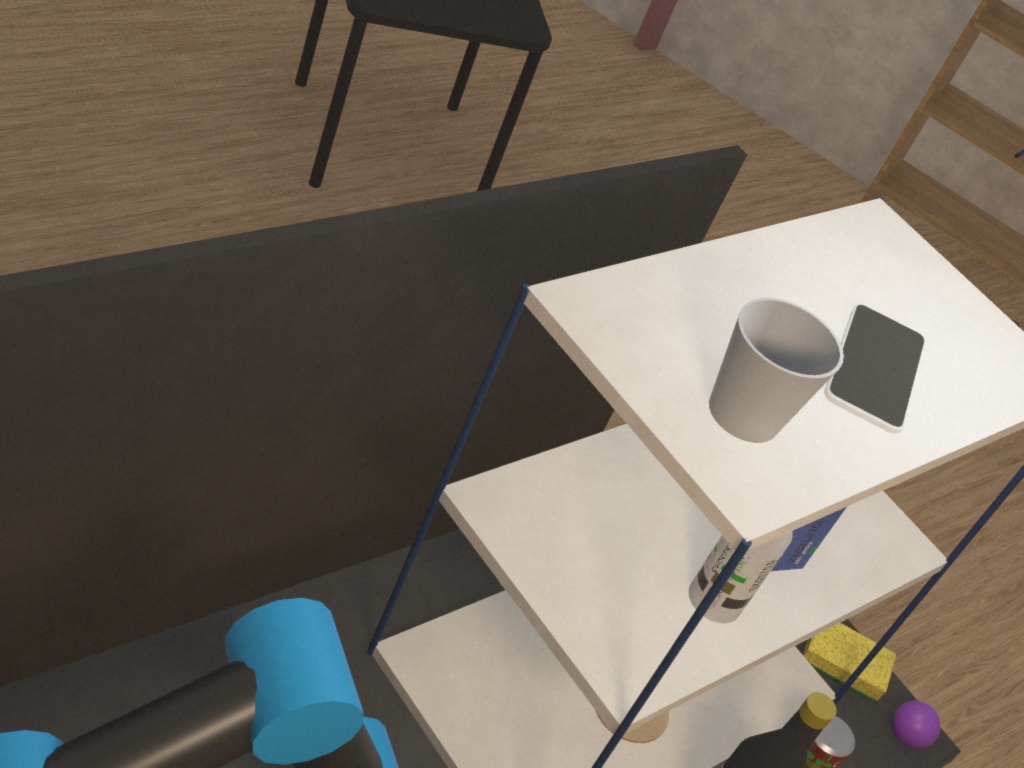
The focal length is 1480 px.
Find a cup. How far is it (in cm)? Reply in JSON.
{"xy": [763, 386], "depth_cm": 117.3}
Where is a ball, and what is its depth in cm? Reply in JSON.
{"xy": [916, 724], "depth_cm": 175.7}
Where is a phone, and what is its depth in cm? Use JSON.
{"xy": [877, 369], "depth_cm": 134.0}
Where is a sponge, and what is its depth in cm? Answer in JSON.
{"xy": [846, 656], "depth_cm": 182.5}
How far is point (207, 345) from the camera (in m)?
1.540
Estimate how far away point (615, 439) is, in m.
1.584
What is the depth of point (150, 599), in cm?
184.1
